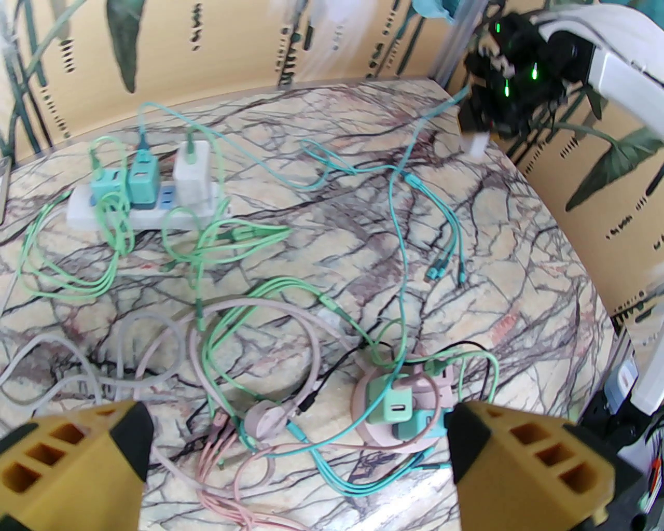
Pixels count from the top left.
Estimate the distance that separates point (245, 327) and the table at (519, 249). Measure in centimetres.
42.6 centimeters.
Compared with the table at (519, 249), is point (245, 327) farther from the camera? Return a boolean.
False
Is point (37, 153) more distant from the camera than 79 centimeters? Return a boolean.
False
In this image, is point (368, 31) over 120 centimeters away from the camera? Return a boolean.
False
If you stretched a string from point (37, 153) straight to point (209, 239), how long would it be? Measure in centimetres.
34.6 centimeters.
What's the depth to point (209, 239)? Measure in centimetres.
37.3 centimeters.
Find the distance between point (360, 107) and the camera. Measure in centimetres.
55.2 centimeters.
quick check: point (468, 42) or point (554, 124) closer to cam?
Point (554, 124).
